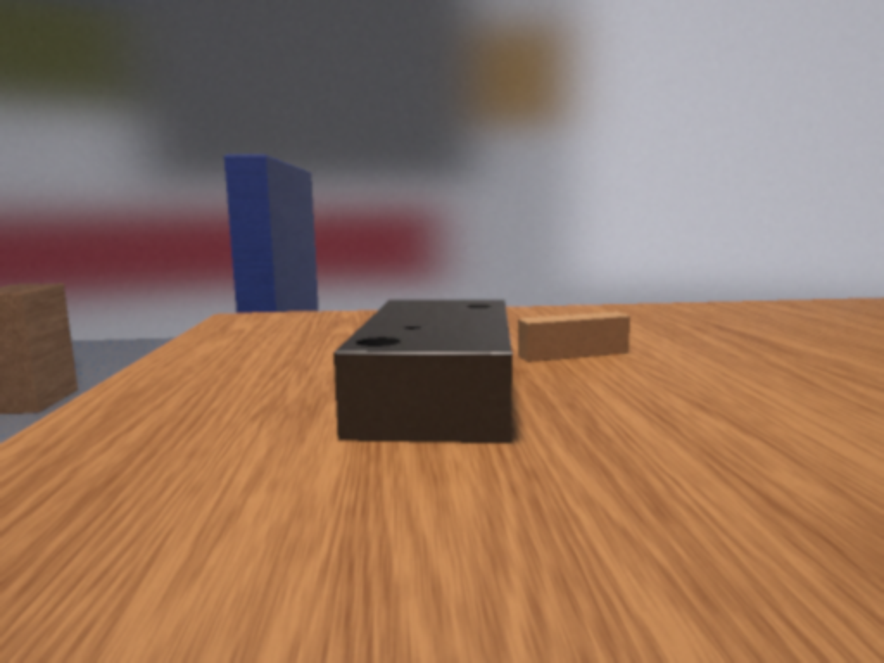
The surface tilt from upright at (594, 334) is 0 deg.
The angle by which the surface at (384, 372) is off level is 90 deg.
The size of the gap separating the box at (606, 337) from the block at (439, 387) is 15 mm.
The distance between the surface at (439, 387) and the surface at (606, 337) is 260 mm.
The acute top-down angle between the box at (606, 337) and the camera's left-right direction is 16 deg.
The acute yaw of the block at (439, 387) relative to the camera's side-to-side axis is 86 deg.
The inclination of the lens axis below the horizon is 11 deg.
